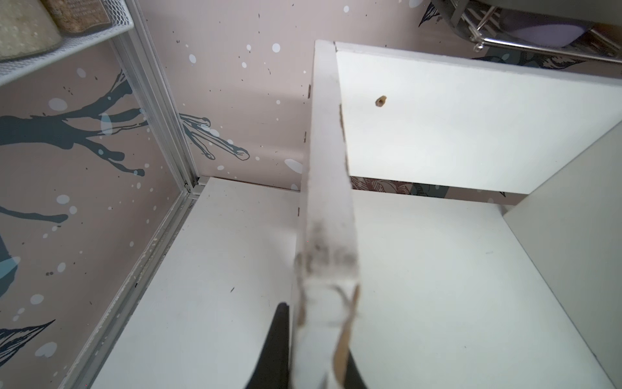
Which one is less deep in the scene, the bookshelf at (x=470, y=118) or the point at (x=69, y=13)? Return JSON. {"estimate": "bookshelf at (x=470, y=118)"}
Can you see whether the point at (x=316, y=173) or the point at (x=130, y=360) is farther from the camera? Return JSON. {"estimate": "point at (x=130, y=360)"}
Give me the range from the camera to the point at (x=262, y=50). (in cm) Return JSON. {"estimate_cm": 36.0}
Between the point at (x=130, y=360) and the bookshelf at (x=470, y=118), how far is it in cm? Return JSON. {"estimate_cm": 47.7}
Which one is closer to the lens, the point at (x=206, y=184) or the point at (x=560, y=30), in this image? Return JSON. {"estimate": "point at (x=560, y=30)"}
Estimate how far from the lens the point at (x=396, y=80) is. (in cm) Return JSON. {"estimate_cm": 14.3}
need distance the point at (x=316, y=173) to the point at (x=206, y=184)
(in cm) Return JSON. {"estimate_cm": 50.6}
